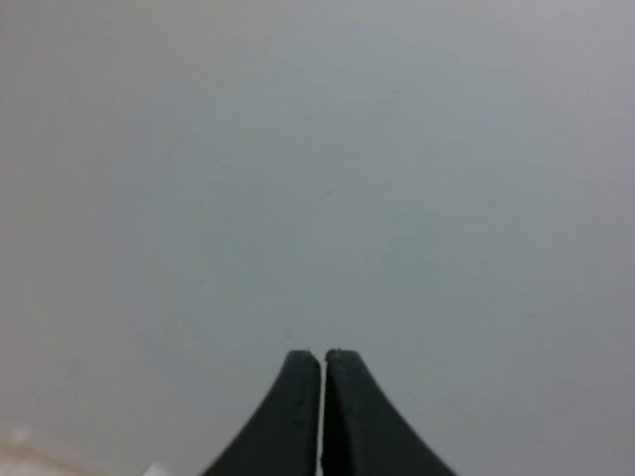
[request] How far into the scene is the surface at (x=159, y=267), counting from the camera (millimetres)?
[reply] The surface at (x=159, y=267) sits about 471 mm away.
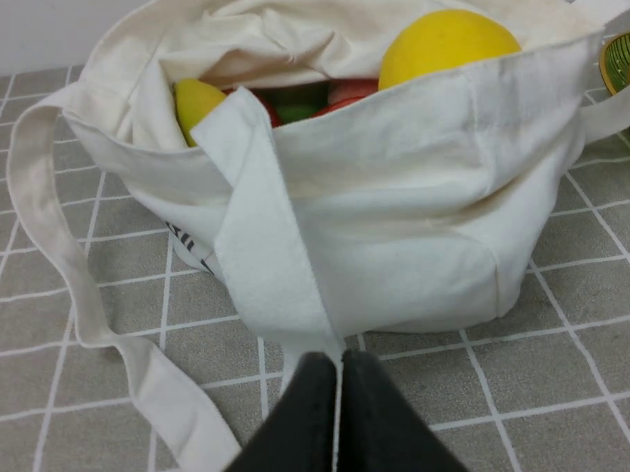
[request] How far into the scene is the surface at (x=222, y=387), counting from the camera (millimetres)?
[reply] The surface at (x=222, y=387) sits about 281 mm away.
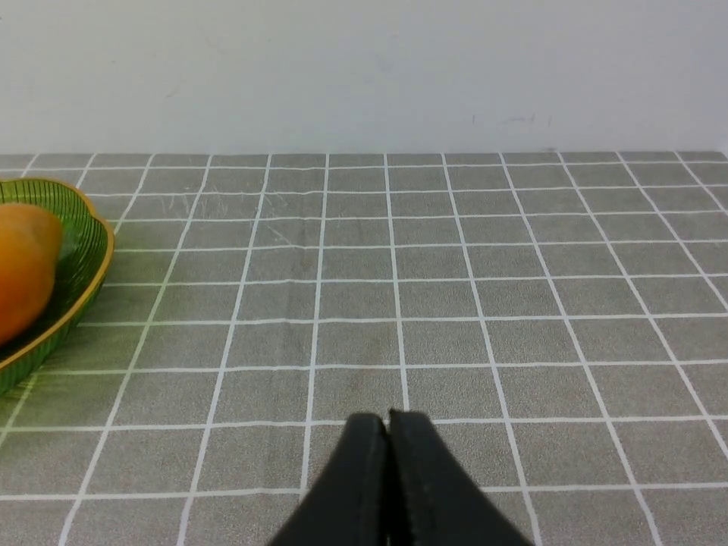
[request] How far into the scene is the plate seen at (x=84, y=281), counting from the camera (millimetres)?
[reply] The plate seen at (x=84, y=281) sits about 389 mm away.
